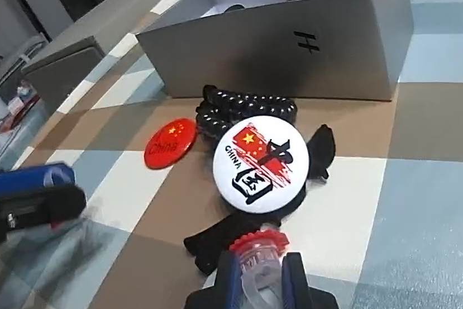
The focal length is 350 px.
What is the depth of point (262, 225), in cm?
14.7
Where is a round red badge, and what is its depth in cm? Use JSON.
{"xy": [176, 136], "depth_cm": 22.1}
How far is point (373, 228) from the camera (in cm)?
13.3
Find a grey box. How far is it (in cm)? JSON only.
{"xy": [328, 25], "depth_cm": 16.2}
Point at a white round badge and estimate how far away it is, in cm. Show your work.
Location: (259, 164)
Edge pixels: (225, 199), (295, 129)
Size in pixels = √((295 − 225)² + (199 − 129)²) = 99 px
Actual size ≈ 4.2 cm
Depth = focal length × actual size ÷ size in pixels = 350 × 4.2 ÷ 99 = 14.8 cm
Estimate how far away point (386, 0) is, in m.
0.157
